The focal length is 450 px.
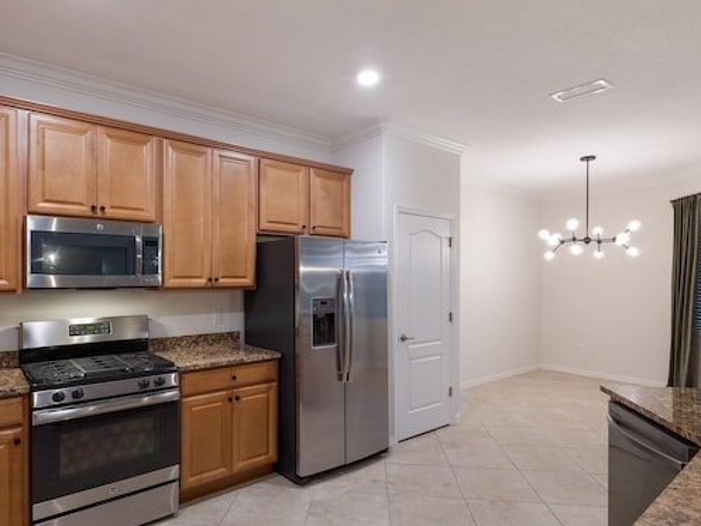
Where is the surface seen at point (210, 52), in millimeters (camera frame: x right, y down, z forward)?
(-821, -1230, 2592)

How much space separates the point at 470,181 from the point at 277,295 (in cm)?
364

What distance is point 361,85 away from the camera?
308cm

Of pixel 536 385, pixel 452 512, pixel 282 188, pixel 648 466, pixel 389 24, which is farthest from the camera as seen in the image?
pixel 536 385

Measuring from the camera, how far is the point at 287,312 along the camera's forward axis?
10.5 ft

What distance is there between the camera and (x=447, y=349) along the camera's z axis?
4.45 m

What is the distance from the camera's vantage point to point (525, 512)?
292cm

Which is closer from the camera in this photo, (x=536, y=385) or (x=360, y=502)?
(x=360, y=502)

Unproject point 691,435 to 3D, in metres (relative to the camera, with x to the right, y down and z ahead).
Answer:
(1.18, 0.60, 1.66)

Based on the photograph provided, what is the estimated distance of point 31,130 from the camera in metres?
2.41

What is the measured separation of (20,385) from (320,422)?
6.16 feet

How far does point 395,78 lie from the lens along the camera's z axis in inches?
117

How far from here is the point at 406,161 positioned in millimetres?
4030

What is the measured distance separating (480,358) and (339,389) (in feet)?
11.1

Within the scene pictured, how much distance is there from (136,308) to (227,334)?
75 cm

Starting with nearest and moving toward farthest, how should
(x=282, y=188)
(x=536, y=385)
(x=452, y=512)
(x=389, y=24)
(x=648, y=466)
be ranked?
1. (x=648, y=466)
2. (x=389, y=24)
3. (x=452, y=512)
4. (x=282, y=188)
5. (x=536, y=385)

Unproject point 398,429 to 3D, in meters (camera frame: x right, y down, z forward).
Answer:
(0.41, 1.45, 3.98)

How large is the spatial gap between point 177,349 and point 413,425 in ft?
7.23

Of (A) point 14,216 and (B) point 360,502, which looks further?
(B) point 360,502

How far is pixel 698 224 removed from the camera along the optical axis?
547cm

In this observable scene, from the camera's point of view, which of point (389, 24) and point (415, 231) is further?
point (415, 231)

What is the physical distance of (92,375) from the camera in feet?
7.73

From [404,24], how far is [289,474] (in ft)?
9.70
